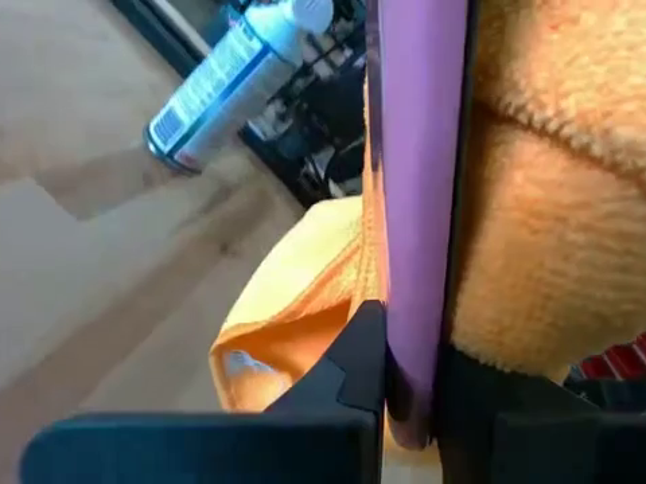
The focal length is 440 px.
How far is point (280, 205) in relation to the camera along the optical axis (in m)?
0.619

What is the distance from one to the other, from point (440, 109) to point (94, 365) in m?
0.273

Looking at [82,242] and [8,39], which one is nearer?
[82,242]

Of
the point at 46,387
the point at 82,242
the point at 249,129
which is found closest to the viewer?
the point at 46,387

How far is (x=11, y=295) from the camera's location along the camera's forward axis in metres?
0.261

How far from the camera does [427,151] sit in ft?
0.212

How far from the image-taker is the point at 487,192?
0.252ft

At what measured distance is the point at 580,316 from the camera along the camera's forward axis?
0.075 meters

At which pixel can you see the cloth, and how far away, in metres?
[600, 175], 0.069 metres

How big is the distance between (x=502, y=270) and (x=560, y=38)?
0.132ft

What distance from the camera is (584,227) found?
71 mm

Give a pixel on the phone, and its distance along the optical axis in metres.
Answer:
[416,202], 0.068 metres

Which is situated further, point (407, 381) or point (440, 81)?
point (407, 381)

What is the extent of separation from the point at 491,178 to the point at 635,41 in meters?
0.031

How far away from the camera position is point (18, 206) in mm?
304

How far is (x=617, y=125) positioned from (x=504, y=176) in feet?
0.062

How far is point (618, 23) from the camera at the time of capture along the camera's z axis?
66mm

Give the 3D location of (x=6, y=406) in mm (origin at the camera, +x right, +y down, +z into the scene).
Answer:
(-153, 80, 223)

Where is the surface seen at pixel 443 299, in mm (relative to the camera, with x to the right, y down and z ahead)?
(22, 10, 76)
